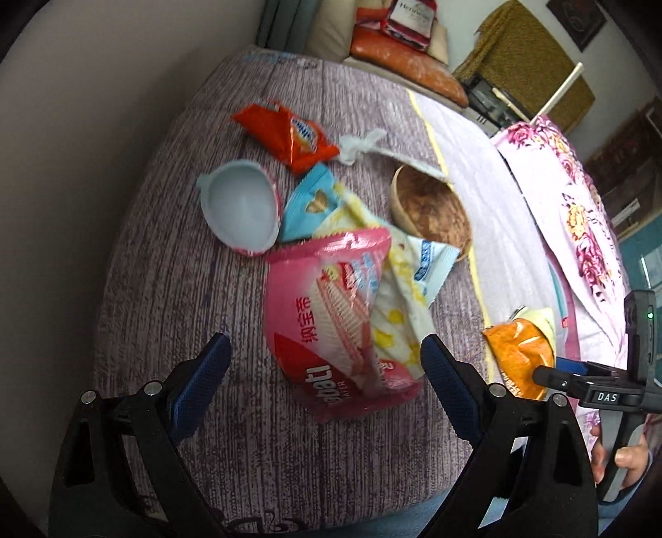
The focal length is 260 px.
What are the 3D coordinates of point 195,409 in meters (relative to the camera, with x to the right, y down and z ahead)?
(-0.044, 0.048, 0.070)

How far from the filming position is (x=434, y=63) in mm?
899

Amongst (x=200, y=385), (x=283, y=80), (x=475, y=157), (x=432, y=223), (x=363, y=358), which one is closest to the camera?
(x=200, y=385)

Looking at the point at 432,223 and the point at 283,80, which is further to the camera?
the point at 283,80

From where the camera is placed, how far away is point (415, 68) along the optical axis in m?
0.806

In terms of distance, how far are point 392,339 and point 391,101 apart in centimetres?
36.9

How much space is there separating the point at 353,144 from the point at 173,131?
186 mm

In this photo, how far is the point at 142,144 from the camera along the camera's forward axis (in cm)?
18.1

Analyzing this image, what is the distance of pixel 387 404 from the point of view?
0.429 ft

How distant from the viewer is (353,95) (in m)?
0.308

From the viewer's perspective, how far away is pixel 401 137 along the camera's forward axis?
0.297 metres

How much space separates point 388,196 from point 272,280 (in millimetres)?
162

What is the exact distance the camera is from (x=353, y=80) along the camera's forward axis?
332 millimetres

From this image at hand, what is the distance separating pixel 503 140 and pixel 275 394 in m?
1.029

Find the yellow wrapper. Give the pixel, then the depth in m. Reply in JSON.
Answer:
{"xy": [396, 326], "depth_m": 0.148}

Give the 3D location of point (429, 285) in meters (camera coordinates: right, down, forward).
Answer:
(0.076, 0.011, 0.172)

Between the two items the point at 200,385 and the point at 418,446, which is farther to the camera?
the point at 418,446

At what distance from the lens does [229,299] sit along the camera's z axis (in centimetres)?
15.9
